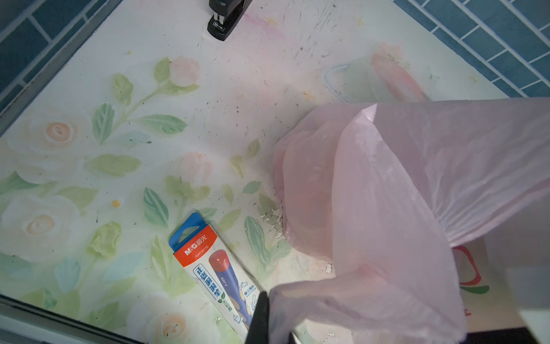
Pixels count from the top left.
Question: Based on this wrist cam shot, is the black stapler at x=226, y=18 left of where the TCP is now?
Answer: Yes

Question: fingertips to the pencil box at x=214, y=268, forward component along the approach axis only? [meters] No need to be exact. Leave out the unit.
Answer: 0.10

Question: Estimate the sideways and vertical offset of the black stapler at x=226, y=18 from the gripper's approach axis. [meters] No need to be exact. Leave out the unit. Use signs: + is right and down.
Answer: [-0.06, -0.17]

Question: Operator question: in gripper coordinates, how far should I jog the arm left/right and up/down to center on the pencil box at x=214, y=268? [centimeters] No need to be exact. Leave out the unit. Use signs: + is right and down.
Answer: [-6, 9]

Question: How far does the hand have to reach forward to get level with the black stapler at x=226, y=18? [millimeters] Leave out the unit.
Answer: 307

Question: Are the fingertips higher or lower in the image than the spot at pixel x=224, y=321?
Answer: Higher

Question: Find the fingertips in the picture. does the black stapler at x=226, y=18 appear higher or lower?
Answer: Higher

